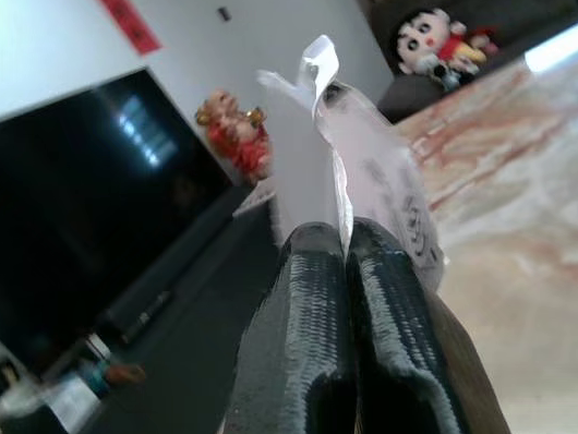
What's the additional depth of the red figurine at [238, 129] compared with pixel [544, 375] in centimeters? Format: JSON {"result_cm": 144.4}
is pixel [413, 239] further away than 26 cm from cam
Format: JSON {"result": false}
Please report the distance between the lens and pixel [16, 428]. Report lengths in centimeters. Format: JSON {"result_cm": 80.5}
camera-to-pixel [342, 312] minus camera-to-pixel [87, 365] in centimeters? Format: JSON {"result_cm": -95.0}
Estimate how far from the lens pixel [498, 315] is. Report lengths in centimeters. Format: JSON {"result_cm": 26.7}
